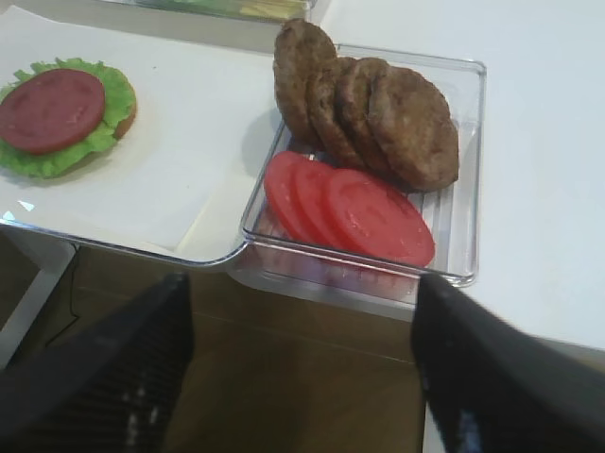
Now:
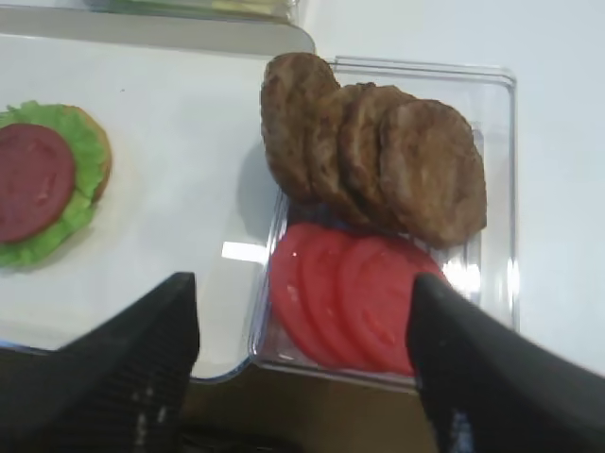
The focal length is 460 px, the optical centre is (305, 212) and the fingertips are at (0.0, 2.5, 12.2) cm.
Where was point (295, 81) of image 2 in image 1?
[305, 38]
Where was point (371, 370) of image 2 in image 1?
[350, 251]
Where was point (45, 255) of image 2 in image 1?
[64, 171]
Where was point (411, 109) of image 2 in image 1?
[398, 70]
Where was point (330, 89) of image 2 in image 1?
[332, 56]
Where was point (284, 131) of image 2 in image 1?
[291, 67]
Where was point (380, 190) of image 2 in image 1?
[368, 124]
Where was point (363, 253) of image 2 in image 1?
[349, 177]
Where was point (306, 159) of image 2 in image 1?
[308, 97]
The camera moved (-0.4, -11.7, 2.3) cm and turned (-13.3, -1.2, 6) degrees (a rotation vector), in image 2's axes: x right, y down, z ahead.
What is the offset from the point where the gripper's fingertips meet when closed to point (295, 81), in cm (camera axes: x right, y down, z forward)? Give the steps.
In image 1: (305, 38)
Lens distortion: small
With the camera's turn undone = (305, 38) rotated by (13.3, 1.2, -6) degrees = (289, -98)
Parallax in y = -98 - 81 = -179 px
Pixels from centre = -98 - 212 = -310 px
Depth = (focal length × move down - pixels from centre × move ahead) / parallax = (460 × (-11.7) - (-310) × 2.3) / (-179) = (-5382 - (-713)) / (-179) = -4669 / (-179) = 26.1 cm
Right of the camera = (x - centre x) × depth / focal length = (295 - 305) × 26.1 / 460 = -0.6 cm
Down from the camera = (y - centre y) × depth / focal length = (81 - 212) × 26.1 / 460 = -7.4 cm
From the fingertips = (right, down, depth) - fingertips = (-0.6, -7.4, 26.1) - (0.0, 2.5, 12.2) = (-0.6, -9.9, 13.9) cm
Between the fingers? no
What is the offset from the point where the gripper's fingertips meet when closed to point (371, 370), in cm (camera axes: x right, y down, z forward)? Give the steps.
In image 1: (350, 251)
Lens distortion: small
With the camera's turn undone = (350, 251) rotated by (13.3, 1.2, -6) degrees = (358, 138)
Parallax in y = 138 - 370 = -232 px
Pixels from centre = 138 - 212 = -74 px
Depth = (focal length × move down - pixels from centre × move ahead) / parallax = (460 × (-11.7) - (-74) × 2.3) / (-232) = (-5382 - (-170.2)) / (-232) = -5211.8 / (-232) = 22.5 cm
Right of the camera = (x - centre x) × depth / focal length = (371 - 305) × 22.5 / 460 = 3.2 cm
Down from the camera = (y - centre y) × depth / focal length = (370 - 212) × 22.5 / 460 = 7.7 cm
From the fingertips = (right, down, depth) - fingertips = (3.2, 7.7, 22.5) - (0.0, 2.5, 12.2) = (3.2, 5.2, 10.3) cm
Between the fingers? no
